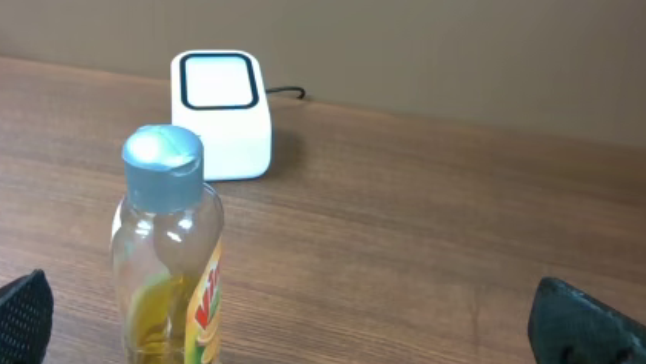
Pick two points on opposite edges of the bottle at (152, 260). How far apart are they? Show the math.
Real size: about 4.3 cm
Edges: (112, 261), (218, 260)
Apparent size = sqrt((218 - 112)^2 + (261 - 260)^2) = 106 px
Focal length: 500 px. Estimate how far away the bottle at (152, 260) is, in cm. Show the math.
Depth = focal length * real size / apparent size = 500 * 4.3 / 106 = 20.3 cm
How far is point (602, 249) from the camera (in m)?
0.407
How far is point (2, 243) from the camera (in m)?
0.369
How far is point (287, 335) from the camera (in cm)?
31.1
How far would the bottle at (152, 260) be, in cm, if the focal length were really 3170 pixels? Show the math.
Depth = focal length * real size / apparent size = 3170 * 4.3 / 106 = 128.6 cm
